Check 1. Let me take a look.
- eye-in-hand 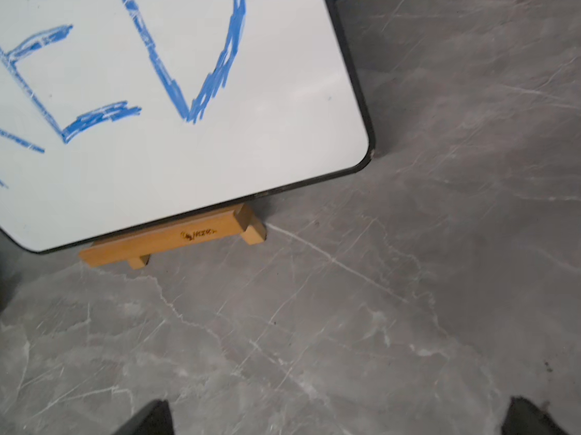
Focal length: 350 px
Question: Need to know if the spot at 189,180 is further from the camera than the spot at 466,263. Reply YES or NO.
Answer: YES

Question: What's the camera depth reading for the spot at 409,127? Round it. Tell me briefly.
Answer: The camera is 13 inches from the spot at 409,127.

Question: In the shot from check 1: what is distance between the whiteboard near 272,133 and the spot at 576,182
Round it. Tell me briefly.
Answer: The distance is about 9 inches.

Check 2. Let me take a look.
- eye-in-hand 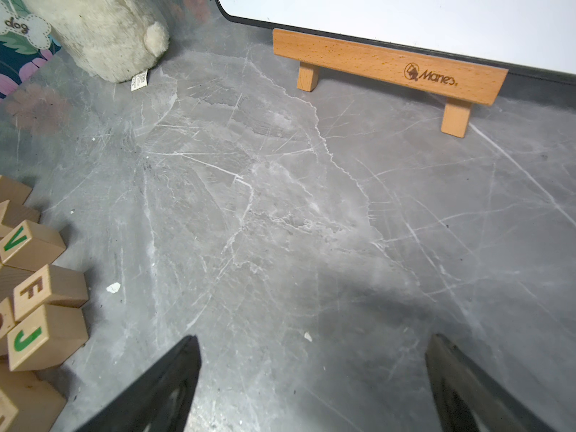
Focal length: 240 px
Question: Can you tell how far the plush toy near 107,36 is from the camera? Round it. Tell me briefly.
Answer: 12 inches or so.

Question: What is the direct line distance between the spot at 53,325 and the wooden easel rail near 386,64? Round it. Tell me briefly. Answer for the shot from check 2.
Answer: The distance is about 12 inches.

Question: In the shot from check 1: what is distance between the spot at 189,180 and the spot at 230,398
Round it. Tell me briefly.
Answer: The distance is about 7 inches.

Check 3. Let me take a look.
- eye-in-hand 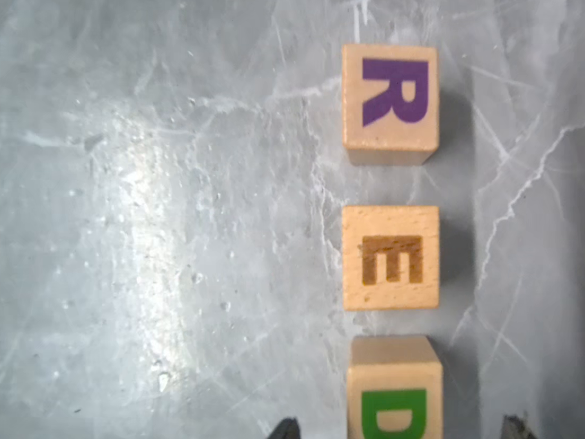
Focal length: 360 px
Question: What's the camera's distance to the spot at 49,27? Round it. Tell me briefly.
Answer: I'd say 6 inches.

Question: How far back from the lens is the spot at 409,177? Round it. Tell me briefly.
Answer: I'd say 5 inches.

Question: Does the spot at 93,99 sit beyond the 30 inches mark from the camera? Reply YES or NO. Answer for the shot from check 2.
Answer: NO

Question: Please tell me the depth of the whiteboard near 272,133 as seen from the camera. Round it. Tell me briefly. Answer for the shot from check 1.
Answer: It's roughly 10 inches from the lens.

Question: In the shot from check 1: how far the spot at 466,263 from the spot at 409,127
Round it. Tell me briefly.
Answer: That's roughly 5 inches.

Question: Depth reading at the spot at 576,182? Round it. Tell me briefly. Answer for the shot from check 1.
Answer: Roughly 9 inches.

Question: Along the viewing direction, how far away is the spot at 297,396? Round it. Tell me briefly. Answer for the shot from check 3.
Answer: Somewhere near 6 inches.

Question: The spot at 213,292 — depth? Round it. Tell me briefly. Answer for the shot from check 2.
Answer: 8 inches from the camera.

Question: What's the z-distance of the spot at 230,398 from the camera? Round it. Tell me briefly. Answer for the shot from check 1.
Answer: About 12 inches from the camera.

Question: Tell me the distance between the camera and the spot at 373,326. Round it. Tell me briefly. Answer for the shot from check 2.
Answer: Somewhere near 6 inches.

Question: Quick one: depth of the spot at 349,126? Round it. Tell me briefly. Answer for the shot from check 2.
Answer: Approximately 9 inches.

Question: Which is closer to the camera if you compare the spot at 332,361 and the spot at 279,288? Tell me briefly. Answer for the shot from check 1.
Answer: The spot at 332,361 sits closer.

